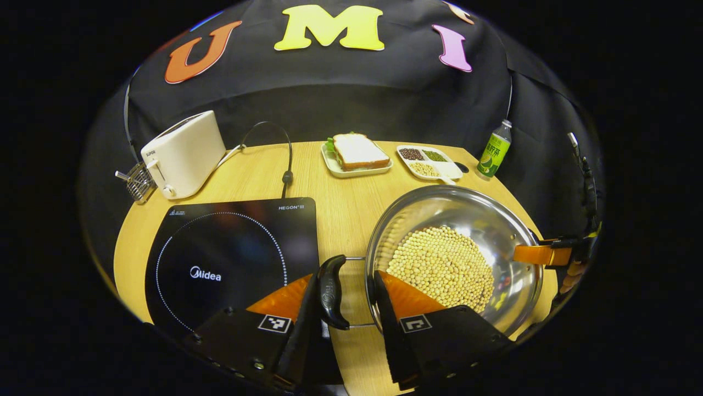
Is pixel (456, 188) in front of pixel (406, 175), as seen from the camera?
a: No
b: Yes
b: Yes
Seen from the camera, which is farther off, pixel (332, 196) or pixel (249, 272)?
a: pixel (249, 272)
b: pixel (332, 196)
b: pixel (332, 196)
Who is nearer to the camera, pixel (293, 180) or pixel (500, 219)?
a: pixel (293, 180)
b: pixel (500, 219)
b: pixel (500, 219)
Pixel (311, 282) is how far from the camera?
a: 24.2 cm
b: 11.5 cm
b: 11.5 cm
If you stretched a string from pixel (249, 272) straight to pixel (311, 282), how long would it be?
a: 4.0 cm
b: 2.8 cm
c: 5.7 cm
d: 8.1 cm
d: 8.1 cm
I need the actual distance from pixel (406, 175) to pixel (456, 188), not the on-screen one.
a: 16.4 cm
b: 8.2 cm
a: 16.4 cm
